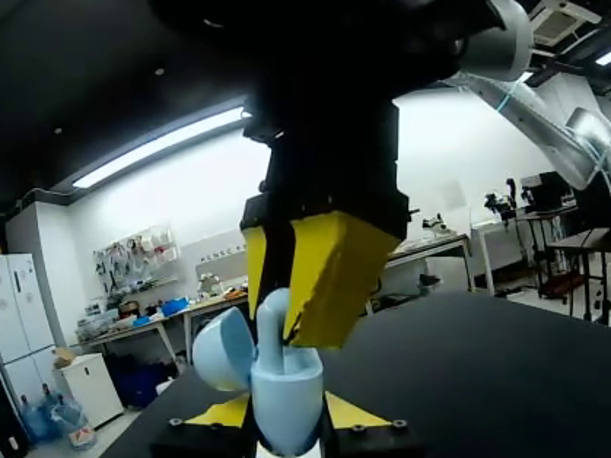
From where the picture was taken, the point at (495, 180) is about 3.2 m away.
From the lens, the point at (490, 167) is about 3.2 m away.
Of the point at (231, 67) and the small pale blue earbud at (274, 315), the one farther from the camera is the point at (231, 67).
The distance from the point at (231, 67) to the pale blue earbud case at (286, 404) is 3.4 m.
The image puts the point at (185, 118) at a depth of 2.9 m.
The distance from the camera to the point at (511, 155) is 3.2 m.
